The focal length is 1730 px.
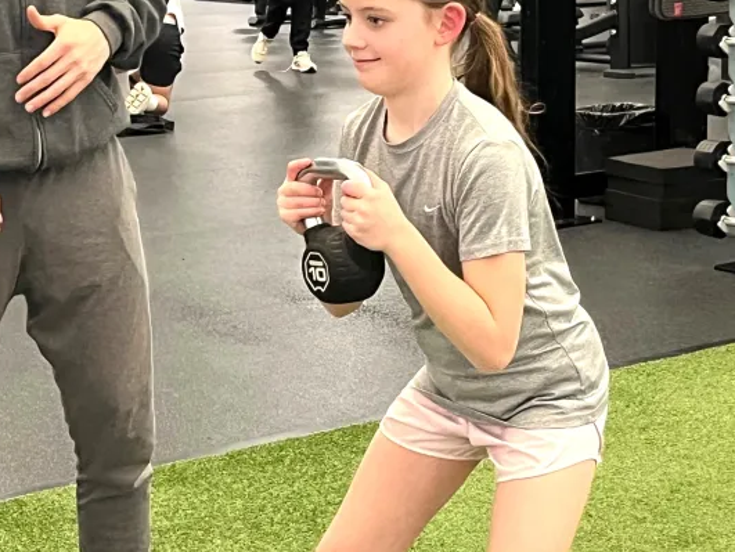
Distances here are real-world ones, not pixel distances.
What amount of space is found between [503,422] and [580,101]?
7552 mm

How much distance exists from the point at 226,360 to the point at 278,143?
3.67 metres

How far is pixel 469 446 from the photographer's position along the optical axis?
6.81 ft

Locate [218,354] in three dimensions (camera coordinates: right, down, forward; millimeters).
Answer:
(-406, 215, 4716)

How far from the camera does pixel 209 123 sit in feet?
29.0

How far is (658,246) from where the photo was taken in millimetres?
6036

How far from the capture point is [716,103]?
577 cm

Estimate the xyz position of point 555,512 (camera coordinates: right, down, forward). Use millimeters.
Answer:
(206, 261, 1970)

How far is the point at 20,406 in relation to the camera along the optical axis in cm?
425

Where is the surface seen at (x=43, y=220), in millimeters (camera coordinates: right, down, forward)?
(-450, -76, 2383)

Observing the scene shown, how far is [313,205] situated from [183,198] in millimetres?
5024

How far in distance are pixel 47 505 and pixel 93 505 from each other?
3.35 ft

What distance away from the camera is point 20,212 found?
7.79 feet

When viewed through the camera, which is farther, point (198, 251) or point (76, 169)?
point (198, 251)

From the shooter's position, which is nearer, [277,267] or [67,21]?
[67,21]

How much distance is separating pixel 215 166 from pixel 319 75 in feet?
10.5

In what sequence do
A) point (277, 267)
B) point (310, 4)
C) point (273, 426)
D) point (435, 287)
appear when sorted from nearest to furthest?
point (435, 287), point (273, 426), point (277, 267), point (310, 4)

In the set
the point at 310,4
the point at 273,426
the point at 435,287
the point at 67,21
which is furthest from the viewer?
the point at 310,4

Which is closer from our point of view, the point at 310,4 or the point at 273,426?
the point at 273,426

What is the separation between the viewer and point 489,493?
142 inches

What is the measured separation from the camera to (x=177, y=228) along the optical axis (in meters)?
6.39

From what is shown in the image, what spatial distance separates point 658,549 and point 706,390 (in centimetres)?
108

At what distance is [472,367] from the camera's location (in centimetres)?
201
